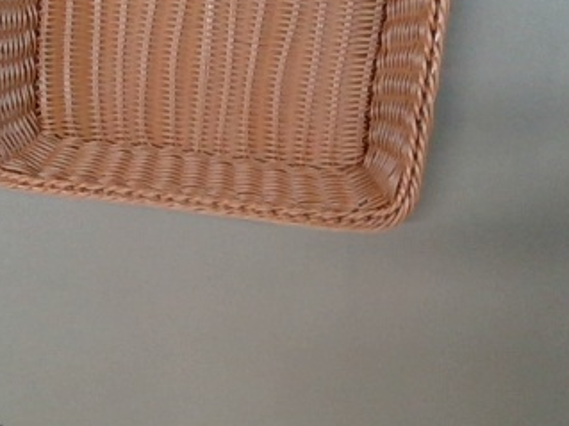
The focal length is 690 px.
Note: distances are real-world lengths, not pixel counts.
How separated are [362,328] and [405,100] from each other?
20.6 centimetres

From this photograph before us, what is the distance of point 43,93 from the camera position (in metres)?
0.559

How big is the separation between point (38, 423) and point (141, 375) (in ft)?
0.365

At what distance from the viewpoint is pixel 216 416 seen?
0.628 metres

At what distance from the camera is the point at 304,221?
0.530 meters

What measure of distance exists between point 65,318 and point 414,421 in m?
0.326

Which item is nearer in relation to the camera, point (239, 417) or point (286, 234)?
point (286, 234)

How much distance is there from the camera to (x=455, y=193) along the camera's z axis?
0.579 metres

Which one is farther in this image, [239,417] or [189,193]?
[239,417]

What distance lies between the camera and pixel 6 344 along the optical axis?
61.2 cm

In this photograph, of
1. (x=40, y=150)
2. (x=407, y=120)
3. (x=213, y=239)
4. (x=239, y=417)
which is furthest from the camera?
(x=239, y=417)

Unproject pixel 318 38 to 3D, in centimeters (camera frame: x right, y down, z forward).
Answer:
(2.6, -13.8, 54.7)

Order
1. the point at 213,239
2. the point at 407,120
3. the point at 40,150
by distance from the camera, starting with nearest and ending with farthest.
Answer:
the point at 407,120 → the point at 40,150 → the point at 213,239

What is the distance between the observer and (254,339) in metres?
0.610

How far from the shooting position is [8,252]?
592mm

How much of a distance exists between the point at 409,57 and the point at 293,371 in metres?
0.288

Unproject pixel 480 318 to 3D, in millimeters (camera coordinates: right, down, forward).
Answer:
(169, 91, 604)

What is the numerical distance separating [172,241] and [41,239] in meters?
0.114

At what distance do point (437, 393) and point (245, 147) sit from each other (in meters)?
0.278

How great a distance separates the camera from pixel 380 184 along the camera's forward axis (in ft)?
1.782

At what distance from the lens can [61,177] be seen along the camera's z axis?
53.1 centimetres

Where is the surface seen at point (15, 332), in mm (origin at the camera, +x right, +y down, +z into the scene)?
(-242, 107, 609)

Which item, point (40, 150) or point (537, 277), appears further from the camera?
point (537, 277)
